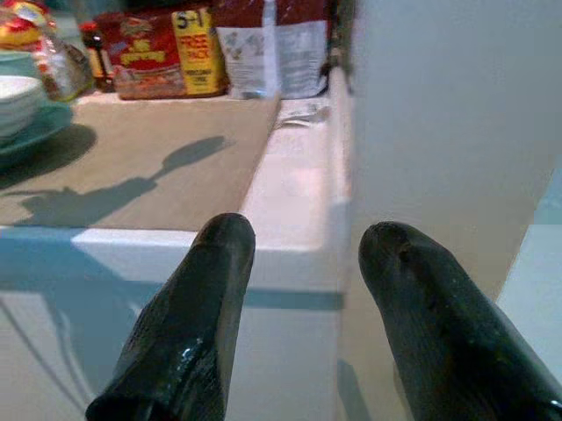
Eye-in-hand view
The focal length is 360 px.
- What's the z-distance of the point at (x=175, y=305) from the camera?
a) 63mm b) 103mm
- a
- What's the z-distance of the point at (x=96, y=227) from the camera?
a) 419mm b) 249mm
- b
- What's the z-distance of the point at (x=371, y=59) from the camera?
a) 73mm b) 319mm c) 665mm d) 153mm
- d
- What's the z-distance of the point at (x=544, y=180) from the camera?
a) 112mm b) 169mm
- b
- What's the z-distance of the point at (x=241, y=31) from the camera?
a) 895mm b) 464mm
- b
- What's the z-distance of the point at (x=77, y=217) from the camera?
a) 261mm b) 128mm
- a
